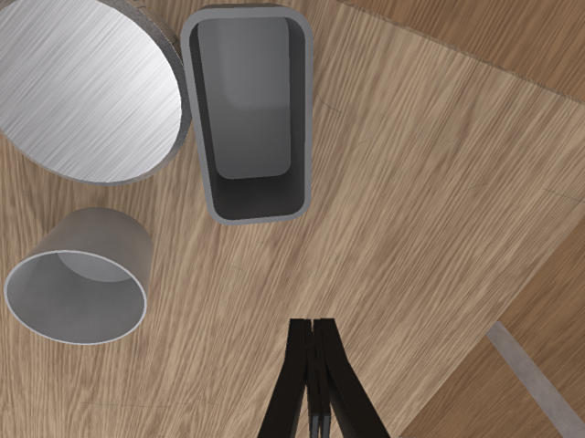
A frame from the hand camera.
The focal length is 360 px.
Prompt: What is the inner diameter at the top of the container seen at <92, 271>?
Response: 65 mm

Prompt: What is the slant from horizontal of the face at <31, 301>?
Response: 85°

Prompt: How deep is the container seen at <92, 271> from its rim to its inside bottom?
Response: 47 mm

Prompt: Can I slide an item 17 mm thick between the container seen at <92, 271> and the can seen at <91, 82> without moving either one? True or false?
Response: true

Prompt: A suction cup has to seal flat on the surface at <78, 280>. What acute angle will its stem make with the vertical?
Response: 84°

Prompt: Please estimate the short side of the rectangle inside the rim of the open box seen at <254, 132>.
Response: 44 mm

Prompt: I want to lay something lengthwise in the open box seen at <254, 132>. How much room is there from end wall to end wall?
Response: 87 mm

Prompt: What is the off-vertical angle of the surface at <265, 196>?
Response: 0°

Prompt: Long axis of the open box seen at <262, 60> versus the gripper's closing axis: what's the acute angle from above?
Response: 88°

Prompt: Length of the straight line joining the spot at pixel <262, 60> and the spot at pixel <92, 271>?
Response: 171 mm

